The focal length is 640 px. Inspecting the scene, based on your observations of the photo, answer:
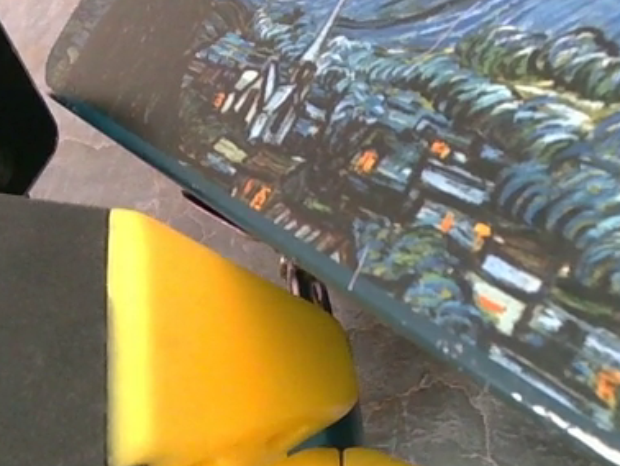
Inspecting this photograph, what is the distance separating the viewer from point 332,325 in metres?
0.10

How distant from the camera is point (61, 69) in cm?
16.0

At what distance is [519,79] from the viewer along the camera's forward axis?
6.8 cm

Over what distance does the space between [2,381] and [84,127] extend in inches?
11.55

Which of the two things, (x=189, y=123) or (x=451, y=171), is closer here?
(x=451, y=171)

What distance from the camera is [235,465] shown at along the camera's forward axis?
0.263 ft

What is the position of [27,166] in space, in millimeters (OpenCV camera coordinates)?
(-69, -16, 161)

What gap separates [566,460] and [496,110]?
90mm

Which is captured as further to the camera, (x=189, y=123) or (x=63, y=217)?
(x=189, y=123)

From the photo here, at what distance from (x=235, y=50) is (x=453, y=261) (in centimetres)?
6.0

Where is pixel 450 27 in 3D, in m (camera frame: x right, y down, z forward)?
(0.017, -0.025, 0.078)

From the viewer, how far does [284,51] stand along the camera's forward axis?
0.321 ft

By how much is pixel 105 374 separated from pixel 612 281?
55mm

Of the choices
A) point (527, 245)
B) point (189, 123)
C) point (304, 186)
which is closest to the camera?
point (527, 245)

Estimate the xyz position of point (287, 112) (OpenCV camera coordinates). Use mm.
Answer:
(-3, -17, 92)

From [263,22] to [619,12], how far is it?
0.190 feet

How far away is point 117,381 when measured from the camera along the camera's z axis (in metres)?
0.07

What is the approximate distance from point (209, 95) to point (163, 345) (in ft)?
0.15

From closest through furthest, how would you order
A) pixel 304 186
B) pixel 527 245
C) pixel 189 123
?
pixel 527 245 → pixel 304 186 → pixel 189 123

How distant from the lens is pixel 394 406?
16.0 cm

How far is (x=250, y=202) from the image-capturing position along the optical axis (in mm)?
92

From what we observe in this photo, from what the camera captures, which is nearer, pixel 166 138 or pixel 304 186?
pixel 304 186

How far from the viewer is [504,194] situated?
0.212 ft
